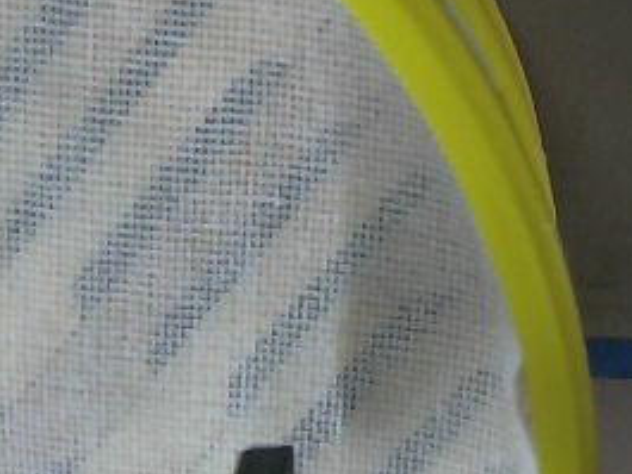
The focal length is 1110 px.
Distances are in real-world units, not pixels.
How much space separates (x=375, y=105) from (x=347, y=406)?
4.9 cm

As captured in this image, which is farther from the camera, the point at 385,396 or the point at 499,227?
the point at 385,396

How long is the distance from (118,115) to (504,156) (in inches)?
2.49

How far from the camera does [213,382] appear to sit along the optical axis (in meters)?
0.176

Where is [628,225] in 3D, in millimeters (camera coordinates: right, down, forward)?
(70, -2, 246)

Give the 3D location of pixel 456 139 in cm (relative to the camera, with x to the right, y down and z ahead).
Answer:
(1.6, -1.1, 12.5)

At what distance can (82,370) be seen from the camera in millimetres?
179

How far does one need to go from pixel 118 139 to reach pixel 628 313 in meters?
0.138

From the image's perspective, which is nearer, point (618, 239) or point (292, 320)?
point (292, 320)

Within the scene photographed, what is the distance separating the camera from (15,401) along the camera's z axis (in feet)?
0.600

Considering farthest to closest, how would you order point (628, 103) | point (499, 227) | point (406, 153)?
point (628, 103), point (406, 153), point (499, 227)

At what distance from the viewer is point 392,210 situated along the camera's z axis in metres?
0.157

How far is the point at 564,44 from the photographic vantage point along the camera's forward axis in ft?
0.770

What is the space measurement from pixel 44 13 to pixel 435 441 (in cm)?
8.5

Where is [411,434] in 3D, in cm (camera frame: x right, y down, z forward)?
(1.5, 3.0, 17.1)

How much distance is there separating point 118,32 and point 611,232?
5.25 inches

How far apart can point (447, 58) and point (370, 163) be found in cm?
3.3

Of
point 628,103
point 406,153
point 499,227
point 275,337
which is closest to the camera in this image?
point 499,227

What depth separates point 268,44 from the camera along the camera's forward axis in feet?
0.499

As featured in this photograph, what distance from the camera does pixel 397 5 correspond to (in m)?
0.122

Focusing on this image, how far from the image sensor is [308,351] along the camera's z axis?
6.74 inches

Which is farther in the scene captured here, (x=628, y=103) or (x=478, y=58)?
(x=628, y=103)

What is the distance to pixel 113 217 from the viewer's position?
0.556ft
